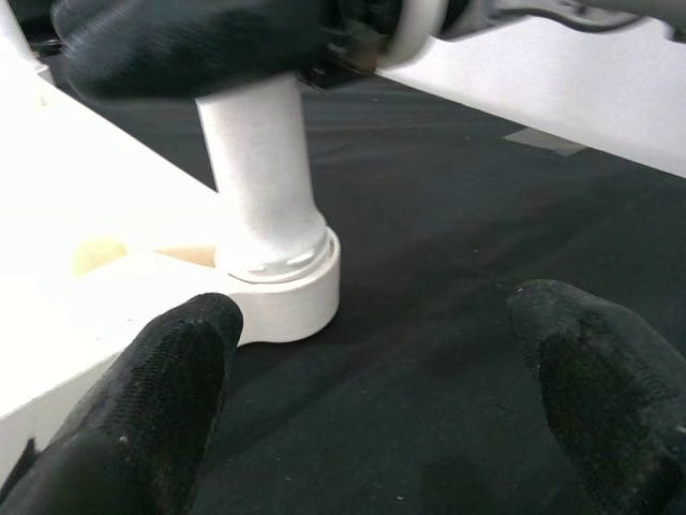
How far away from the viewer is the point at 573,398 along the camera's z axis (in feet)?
0.250

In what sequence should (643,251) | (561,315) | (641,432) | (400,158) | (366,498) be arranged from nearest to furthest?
(641,432)
(561,315)
(366,498)
(643,251)
(400,158)

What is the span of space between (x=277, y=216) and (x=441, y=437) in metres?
0.121

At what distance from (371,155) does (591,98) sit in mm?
215

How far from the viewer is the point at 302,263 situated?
20.6cm

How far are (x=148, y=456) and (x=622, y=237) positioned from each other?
1.090 feet

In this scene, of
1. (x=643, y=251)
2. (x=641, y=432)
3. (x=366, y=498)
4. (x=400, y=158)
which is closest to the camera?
(x=641, y=432)

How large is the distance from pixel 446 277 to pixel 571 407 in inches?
7.98

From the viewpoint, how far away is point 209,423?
0.273ft

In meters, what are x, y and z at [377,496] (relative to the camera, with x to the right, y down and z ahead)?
(0.013, 0.095, 0.174)

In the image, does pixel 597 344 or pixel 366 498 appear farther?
pixel 366 498

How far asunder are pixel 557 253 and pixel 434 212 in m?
0.092

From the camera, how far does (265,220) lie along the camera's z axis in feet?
0.636

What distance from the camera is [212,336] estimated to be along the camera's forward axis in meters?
0.084

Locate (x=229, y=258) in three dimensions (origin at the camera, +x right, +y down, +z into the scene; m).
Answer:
(-0.055, 0.001, 0.210)

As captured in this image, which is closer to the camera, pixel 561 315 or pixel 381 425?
pixel 561 315

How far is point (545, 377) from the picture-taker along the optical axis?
8.5 centimetres

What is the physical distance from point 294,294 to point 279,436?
63 millimetres

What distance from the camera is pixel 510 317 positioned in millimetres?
103

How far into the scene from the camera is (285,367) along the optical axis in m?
0.221

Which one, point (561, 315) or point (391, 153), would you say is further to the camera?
point (391, 153)

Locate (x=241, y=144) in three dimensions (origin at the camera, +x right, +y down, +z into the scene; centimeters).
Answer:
(-3.9, -4.2, 16.7)

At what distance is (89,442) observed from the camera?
2.27 inches
